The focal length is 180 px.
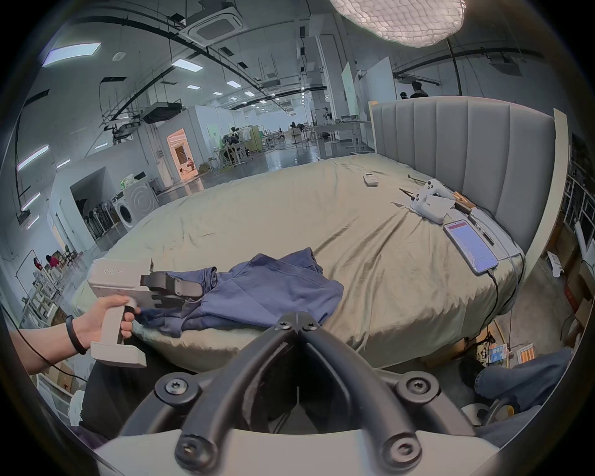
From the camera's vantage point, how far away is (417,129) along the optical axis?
1.820 feet

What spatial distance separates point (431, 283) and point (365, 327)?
0.480ft

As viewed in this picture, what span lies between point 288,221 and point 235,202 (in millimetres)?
372

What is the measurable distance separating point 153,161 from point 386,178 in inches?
331.84

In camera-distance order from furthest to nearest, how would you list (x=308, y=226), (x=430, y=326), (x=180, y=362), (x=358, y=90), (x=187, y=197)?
(x=358, y=90) → (x=187, y=197) → (x=308, y=226) → (x=180, y=362) → (x=430, y=326)

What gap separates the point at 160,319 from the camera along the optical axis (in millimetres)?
258

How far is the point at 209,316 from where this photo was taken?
26.4cm

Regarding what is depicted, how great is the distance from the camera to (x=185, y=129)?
5281 millimetres

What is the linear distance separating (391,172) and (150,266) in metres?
1.041

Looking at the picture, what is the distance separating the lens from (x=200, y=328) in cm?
25.5

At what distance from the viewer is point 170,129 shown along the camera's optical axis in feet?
16.926

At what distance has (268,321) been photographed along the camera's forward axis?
0.766 feet

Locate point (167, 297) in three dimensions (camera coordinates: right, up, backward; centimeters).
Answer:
(-24.3, -11.0, -25.7)

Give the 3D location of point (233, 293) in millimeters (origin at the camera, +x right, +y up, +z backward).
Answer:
(-108, -94, -276)

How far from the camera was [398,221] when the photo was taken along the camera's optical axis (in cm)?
40.4

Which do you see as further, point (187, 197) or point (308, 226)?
point (187, 197)

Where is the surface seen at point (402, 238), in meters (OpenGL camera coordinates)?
(0.238, -0.001, -0.355)

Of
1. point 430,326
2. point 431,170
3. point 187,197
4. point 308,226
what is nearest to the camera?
point 430,326

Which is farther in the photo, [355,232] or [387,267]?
[355,232]

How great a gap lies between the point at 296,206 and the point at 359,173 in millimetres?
385

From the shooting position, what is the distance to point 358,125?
2866 mm

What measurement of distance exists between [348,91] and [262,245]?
4.564 m
